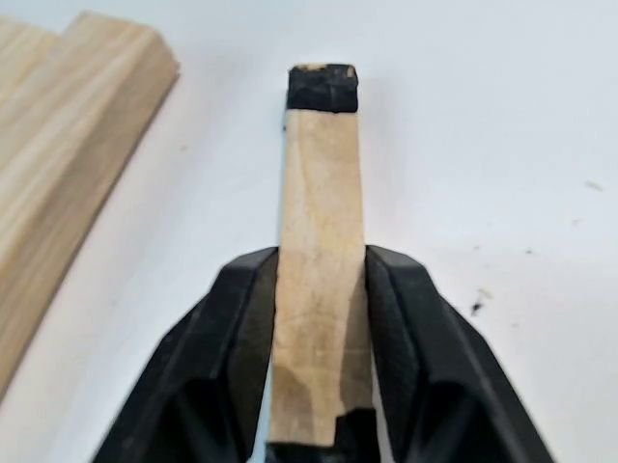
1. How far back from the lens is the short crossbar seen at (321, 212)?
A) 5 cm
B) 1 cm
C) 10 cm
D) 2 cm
C
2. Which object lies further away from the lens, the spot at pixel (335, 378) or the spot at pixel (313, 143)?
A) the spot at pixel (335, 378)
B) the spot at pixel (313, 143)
B
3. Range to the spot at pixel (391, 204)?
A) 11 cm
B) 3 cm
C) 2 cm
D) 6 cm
A
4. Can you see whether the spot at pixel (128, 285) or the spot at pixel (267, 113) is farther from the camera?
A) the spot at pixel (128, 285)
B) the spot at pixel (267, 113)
B
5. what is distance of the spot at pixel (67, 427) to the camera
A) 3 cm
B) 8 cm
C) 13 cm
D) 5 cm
B
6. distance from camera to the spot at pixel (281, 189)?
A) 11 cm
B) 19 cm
A
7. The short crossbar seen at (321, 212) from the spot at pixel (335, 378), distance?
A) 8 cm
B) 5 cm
B
